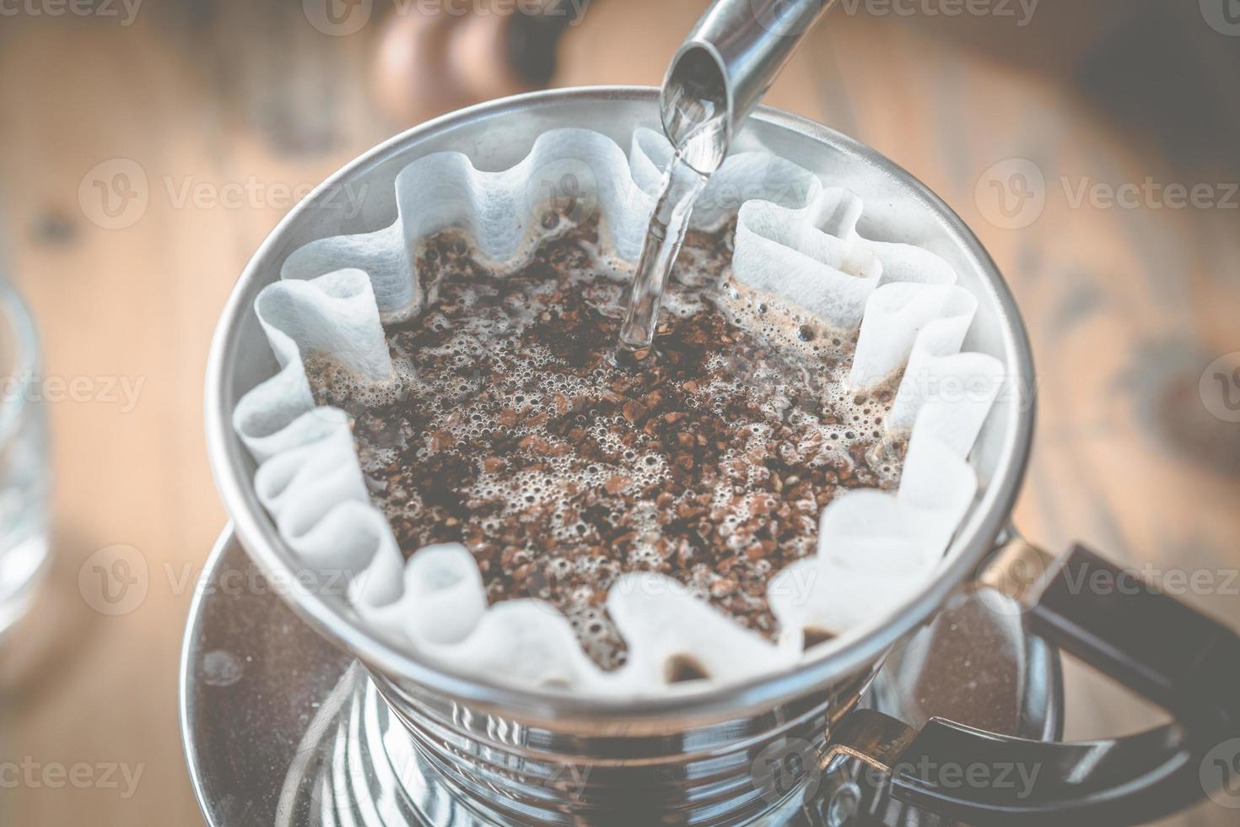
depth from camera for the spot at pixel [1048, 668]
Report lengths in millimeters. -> Approximately 305 millimeters.
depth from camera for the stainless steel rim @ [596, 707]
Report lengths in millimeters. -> Approximately 206 millimeters.
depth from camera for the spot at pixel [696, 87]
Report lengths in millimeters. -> Approximately 268 millimeters.
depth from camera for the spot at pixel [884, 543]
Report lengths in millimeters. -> Approximately 236 millimeters.
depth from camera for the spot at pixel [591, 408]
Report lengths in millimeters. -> Approximately 279 millimeters.
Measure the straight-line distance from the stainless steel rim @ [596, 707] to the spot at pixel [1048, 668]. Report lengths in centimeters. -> The distance is about 12.8 centimeters.
